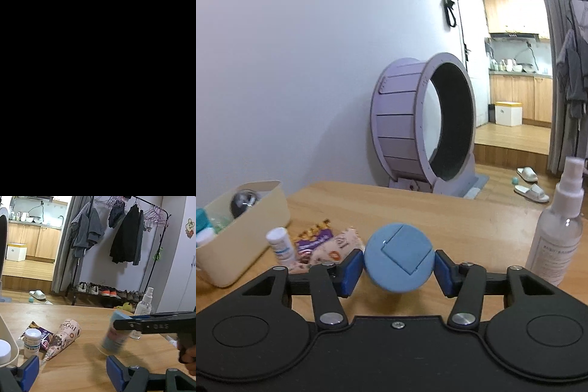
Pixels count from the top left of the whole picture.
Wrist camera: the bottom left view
Which is farther away in this picture, the paper cone wrapper at (64,338) or the white pill bottle at (32,342)? Tell me briefly.
Answer: The more distant is the paper cone wrapper.
In three-dimensional space, how far apart are the jar at (114,336) and the white pill bottle at (32,342)? Tell me briefly.
Answer: roughly 13.3 centimetres
Estimate the camera's range to the jar at (114,336). Tell me briefly.
Answer: I'd say 28.6 centimetres.
Determine whether the paper cone wrapper at (64,338) is narrower than 1 centimetre. (Y/N)
Answer: N
